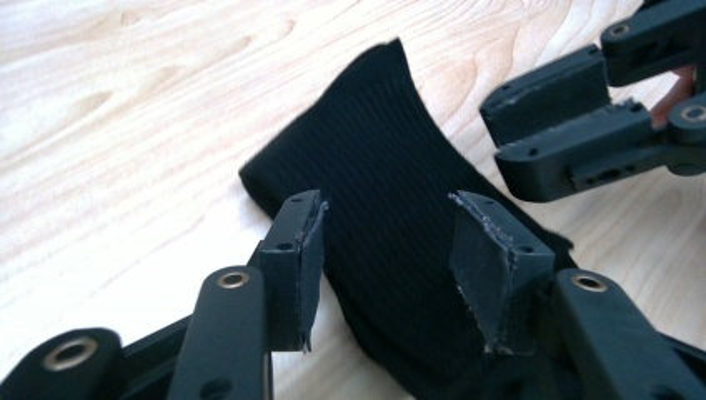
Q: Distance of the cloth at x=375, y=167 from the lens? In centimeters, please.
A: Somewhere near 15 centimeters.
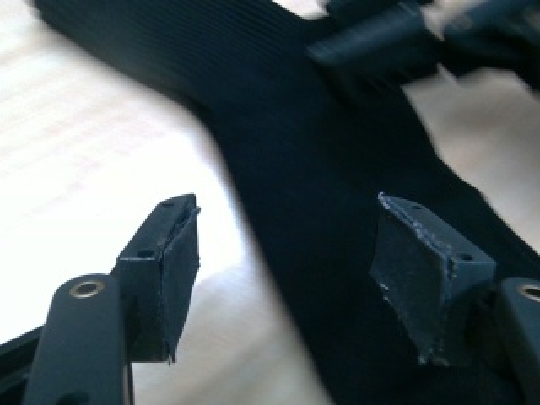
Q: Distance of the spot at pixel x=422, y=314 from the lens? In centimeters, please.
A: Somewhere near 8 centimeters.
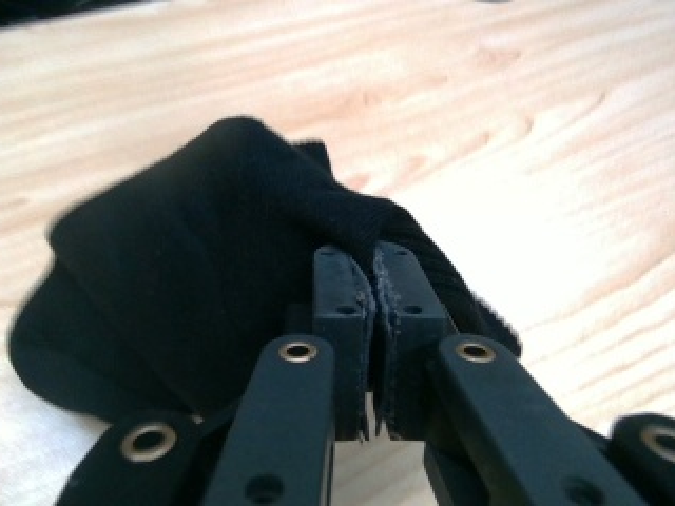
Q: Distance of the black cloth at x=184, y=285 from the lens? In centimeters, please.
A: Somewhere near 15 centimeters.
